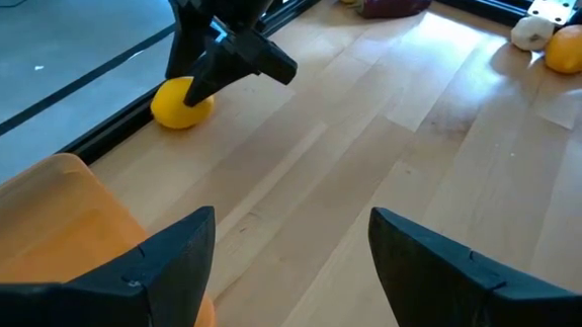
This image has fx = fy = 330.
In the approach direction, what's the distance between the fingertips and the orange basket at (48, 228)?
0.151 meters.
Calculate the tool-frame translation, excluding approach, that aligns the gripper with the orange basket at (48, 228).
Left by 0.196 meters / down by 0.092 meters.
